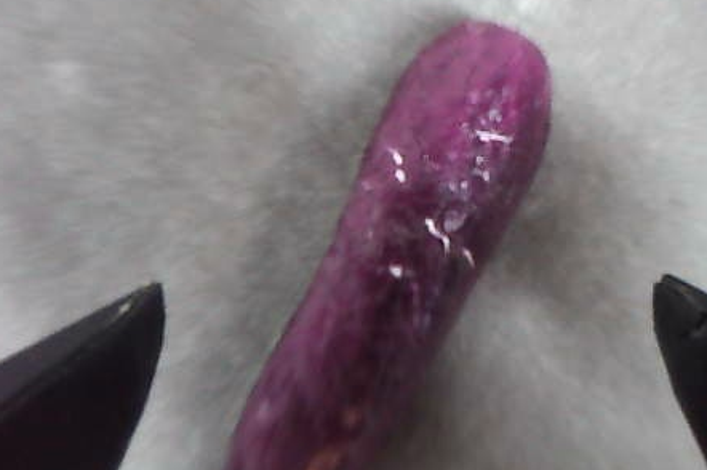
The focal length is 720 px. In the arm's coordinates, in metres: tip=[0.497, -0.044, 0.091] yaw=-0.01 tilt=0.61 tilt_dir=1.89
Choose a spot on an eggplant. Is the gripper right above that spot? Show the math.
Eggplant: pixel (424, 269)
Going straight down, the gripper lands at: (452, 304)
Gap right in the image ≈ -0.005 m
Gap up in the image ≈ 0.009 m
Image right, in the arm's axes = (cos(yaw), sin(yaw)) = (cos(-0.01), sin(-0.01)) = (1.000, -0.010)
Image up, in the arm's axes = (-sin(yaw), cos(yaw)) = (0.010, 1.000)
Move = gap right · image right + gap up · image up = -0.005 · (1.000, -0.010) + 0.009 · (0.010, 1.000) = (-0.005, 0.009) m
Goal = tip + move = (0.497, -0.044) + (-0.005, 0.009) = (0.492, -0.035) m
Length of the move = √((-0.005)² + 0.009²) = 0.010 m
Lined up (within 0.02 m)? 0.010 < 0.02, so yes
